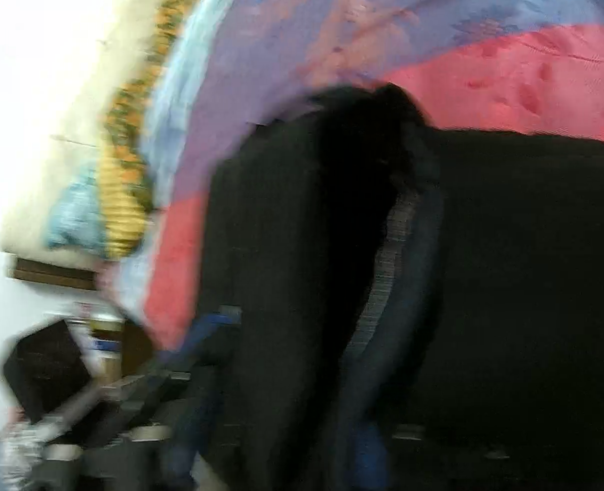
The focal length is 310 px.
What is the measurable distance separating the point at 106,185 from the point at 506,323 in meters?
0.838

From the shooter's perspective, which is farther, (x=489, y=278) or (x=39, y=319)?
(x=39, y=319)

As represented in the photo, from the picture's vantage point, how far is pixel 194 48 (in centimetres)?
59.6

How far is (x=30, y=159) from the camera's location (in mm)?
748

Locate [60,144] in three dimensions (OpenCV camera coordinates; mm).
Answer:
(-850, -413, 815)

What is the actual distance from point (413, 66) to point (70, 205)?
3.320 feet

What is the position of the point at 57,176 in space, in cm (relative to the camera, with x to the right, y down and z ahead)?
(-86.0, -29.0, 82.4)

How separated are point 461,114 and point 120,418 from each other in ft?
0.668

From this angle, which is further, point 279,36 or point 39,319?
point 39,319

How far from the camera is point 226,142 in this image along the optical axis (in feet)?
1.021

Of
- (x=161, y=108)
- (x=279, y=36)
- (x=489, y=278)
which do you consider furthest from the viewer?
(x=161, y=108)

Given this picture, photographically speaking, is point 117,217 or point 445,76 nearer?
point 445,76

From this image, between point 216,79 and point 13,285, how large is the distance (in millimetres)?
1074

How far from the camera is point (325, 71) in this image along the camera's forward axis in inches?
7.85

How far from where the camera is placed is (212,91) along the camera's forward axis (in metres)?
0.403

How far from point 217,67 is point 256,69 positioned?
6.59 inches

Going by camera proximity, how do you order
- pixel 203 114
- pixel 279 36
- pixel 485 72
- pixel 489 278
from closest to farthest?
pixel 489 278 → pixel 485 72 → pixel 279 36 → pixel 203 114

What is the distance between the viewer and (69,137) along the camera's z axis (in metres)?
0.830

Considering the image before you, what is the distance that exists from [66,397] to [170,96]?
2.226 ft

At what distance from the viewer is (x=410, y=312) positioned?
0.264 feet

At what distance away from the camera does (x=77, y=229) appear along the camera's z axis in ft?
2.572

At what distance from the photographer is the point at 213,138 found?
1.139ft

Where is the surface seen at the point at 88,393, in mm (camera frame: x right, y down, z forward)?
(-147, 97, 154)
